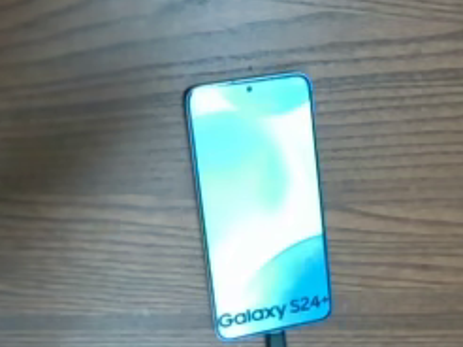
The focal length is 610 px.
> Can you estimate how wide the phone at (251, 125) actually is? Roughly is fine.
about 0.07 m
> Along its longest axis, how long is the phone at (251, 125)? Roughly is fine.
about 0.16 m
